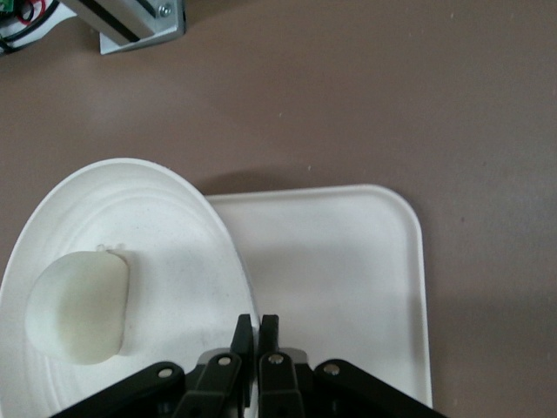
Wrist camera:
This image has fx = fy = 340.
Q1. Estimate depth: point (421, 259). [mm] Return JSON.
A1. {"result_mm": 213}

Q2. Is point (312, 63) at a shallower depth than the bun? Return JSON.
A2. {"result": false}

